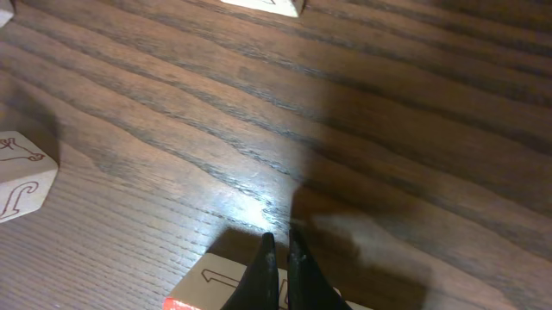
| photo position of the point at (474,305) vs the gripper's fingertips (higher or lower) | lower |
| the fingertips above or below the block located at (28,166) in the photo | below |
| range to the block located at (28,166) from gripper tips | 11cm |
